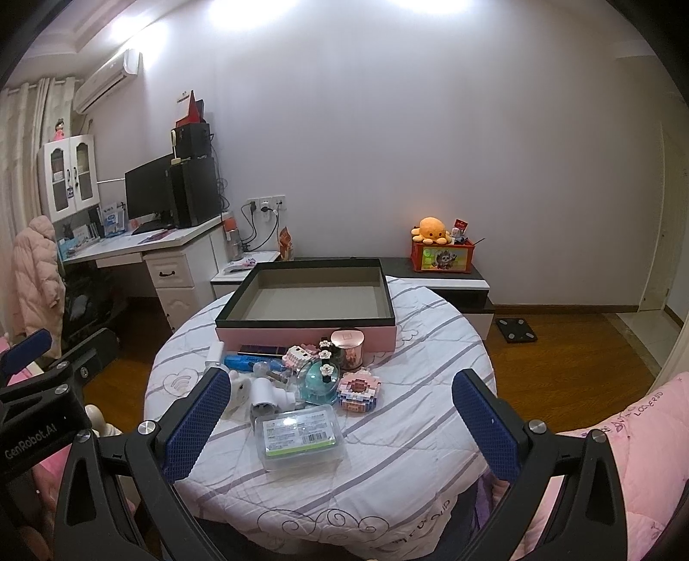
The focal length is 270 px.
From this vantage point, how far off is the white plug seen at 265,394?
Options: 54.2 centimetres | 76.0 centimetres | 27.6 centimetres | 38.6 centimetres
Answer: 27.6 centimetres
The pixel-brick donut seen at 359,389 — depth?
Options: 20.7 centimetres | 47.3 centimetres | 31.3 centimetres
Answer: 31.3 centimetres
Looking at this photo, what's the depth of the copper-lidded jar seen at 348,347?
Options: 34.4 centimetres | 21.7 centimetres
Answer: 34.4 centimetres
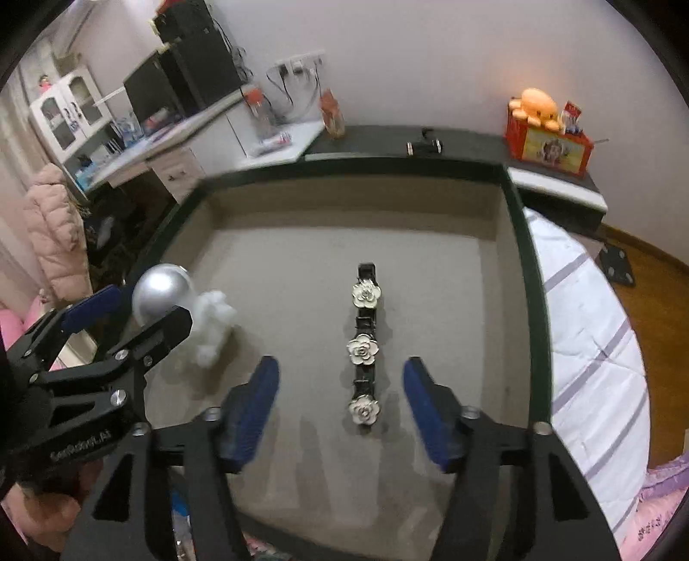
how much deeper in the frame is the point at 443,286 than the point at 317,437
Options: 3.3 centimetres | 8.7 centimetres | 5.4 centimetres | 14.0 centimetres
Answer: 3.3 centimetres
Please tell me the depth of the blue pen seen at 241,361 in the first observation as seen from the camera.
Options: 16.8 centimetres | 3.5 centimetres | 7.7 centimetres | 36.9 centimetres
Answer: 36.9 centimetres
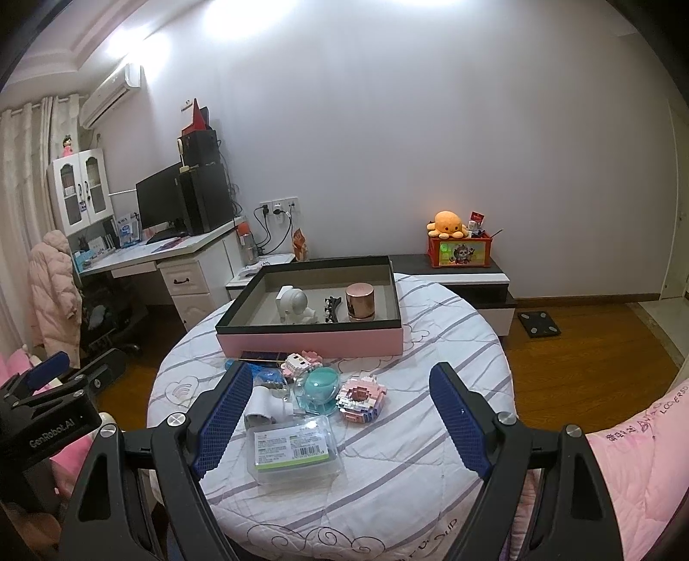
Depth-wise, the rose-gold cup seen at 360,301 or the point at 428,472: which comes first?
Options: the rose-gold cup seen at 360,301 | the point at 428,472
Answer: the point at 428,472
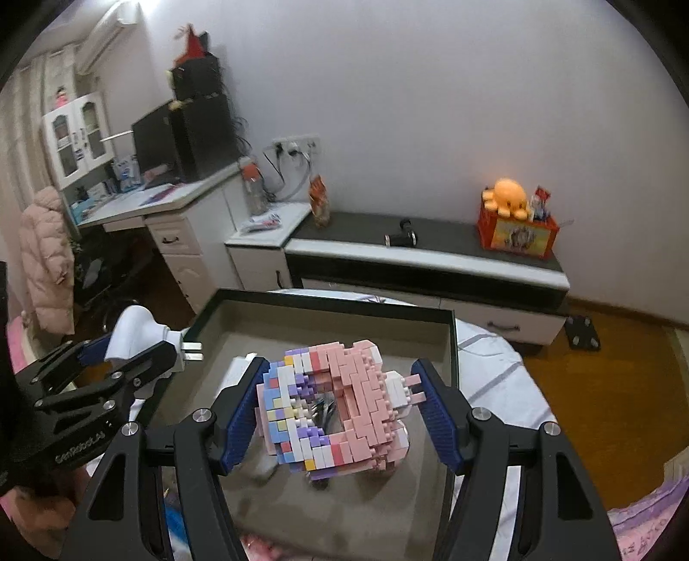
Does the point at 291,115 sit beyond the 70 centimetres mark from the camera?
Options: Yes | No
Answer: Yes
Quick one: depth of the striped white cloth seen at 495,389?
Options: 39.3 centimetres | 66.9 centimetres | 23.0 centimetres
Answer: 23.0 centimetres
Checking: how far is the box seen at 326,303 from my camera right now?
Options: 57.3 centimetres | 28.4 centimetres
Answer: 28.4 centimetres
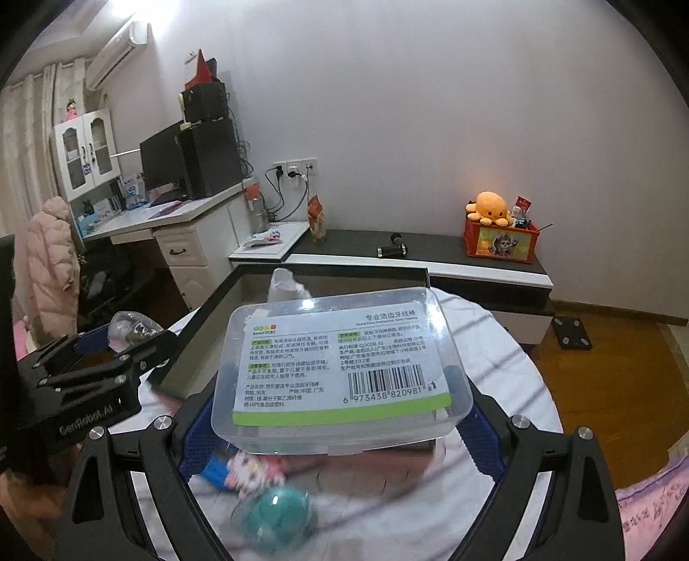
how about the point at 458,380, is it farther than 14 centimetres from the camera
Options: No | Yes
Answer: No
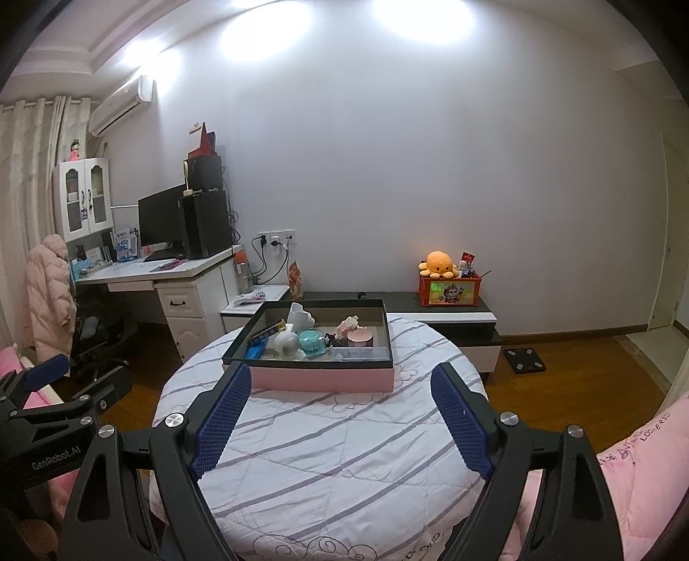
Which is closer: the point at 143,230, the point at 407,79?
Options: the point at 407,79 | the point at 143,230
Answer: the point at 407,79
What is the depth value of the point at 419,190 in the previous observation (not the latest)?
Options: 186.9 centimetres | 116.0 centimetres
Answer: 116.0 centimetres
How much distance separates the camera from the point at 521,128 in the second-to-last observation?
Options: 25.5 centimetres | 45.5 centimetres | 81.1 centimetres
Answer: 81.1 centimetres
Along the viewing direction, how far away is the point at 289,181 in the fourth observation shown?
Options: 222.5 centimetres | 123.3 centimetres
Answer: 123.3 centimetres
